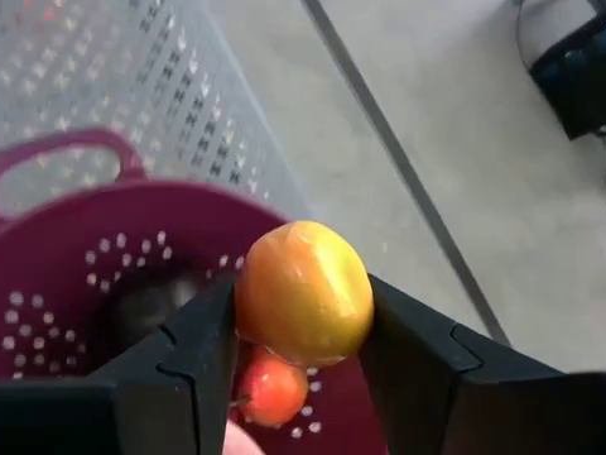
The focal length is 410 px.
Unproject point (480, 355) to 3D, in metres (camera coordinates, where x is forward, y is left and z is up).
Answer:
(0.067, -0.027, -0.020)

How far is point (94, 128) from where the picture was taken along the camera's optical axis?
0.20 metres

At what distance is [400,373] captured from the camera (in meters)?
0.08

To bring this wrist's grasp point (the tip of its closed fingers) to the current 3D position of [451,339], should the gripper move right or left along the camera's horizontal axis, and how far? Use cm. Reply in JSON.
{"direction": "right", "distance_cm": 2.5}

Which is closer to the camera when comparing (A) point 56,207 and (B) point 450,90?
(A) point 56,207

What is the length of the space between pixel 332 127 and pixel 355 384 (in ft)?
4.85

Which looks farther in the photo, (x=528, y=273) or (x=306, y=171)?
(x=528, y=273)

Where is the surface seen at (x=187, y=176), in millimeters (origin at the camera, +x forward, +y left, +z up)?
(216, 62, 27)

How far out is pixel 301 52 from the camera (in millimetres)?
1608

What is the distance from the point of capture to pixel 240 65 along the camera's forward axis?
1456 millimetres

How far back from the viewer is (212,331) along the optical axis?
7.3cm

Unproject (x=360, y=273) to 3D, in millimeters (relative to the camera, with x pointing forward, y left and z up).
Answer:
(90, -12, -10)

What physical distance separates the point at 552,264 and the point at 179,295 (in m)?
2.12

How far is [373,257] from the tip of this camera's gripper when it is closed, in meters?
1.39

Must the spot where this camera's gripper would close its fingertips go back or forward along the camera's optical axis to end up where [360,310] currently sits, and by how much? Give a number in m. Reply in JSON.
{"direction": "back", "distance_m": 0.025}

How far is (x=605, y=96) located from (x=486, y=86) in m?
0.53

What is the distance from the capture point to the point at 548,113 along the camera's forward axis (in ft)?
7.44

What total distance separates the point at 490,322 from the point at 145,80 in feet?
5.54

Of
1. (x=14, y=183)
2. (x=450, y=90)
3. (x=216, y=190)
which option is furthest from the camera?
(x=450, y=90)

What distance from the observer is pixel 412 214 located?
1623 mm

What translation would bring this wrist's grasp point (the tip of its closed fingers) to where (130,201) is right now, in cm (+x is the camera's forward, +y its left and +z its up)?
(2.2, 5.7, 2.6)

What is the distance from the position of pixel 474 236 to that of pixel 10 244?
5.934 ft

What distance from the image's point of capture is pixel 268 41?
5.087 feet

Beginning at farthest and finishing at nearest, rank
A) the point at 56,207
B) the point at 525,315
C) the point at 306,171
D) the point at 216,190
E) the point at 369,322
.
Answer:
the point at 525,315
the point at 306,171
the point at 216,190
the point at 56,207
the point at 369,322

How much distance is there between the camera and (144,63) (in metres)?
0.22

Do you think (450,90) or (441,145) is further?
(450,90)
